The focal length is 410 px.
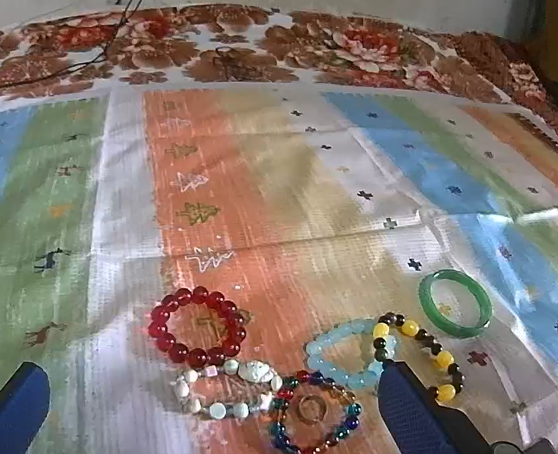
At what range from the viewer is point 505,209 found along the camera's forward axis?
49.5 centimetres

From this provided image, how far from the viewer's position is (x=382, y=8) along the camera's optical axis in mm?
1053

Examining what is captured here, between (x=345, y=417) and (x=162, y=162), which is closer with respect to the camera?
(x=345, y=417)

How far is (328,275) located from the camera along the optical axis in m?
0.36

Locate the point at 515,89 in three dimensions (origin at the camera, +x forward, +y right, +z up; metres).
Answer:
(1.009, 0.711, 0.407)

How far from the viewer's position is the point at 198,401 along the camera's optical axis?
24.0 cm

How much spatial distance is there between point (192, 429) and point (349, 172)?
14.54 inches

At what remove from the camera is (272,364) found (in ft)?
0.91

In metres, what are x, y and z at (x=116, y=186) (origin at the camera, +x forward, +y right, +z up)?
(0.425, -0.178, 0.047)

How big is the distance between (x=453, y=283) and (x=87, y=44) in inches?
34.37

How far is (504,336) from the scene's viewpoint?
0.32 meters

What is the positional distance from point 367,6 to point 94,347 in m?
1.14

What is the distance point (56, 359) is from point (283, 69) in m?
0.73

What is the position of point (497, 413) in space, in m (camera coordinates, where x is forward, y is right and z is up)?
(0.251, 0.169, -0.133)

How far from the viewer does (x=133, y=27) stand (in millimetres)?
854

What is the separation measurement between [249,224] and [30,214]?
0.755 feet

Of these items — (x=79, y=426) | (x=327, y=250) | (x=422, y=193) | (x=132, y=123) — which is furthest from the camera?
(x=132, y=123)

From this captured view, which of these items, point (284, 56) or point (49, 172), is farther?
point (284, 56)

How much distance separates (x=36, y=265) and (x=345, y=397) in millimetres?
278

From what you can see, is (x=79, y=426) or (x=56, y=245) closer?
(x=79, y=426)

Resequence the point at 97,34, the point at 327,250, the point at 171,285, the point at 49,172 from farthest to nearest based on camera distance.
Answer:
1. the point at 97,34
2. the point at 49,172
3. the point at 327,250
4. the point at 171,285

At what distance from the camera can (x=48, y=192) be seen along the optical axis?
40.0 cm

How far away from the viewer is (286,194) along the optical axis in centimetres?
44.9
